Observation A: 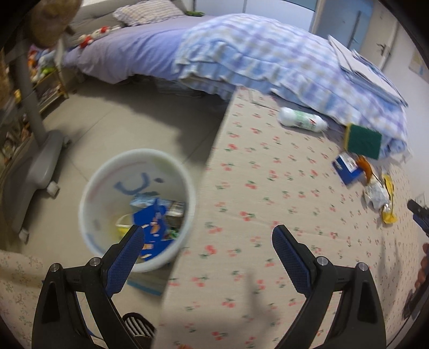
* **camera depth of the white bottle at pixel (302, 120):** 28 cm
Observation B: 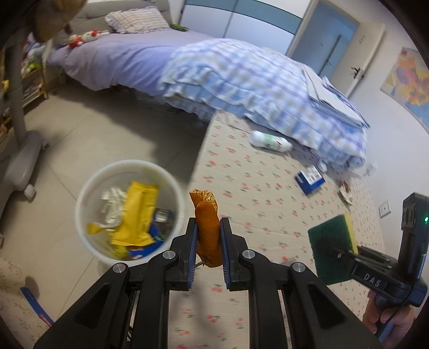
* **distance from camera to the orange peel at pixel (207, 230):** 11 cm
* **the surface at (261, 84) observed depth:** 38 cm
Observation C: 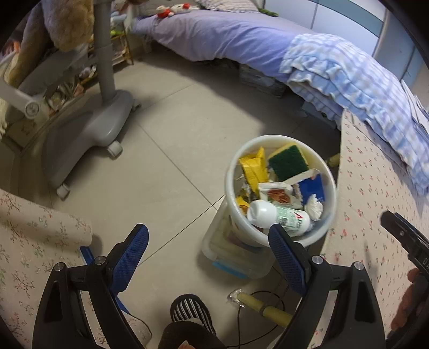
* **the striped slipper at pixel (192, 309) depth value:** 35 cm
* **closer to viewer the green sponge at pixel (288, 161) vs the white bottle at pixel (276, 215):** the white bottle
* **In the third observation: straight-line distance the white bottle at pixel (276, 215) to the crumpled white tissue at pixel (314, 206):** 7 cm
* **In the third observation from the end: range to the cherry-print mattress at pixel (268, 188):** 23 cm
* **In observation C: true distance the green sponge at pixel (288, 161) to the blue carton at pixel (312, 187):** 6 cm
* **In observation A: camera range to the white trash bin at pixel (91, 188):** 22 cm
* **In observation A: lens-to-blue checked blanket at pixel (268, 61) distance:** 29 cm
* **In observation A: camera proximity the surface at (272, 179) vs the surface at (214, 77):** the surface at (272, 179)
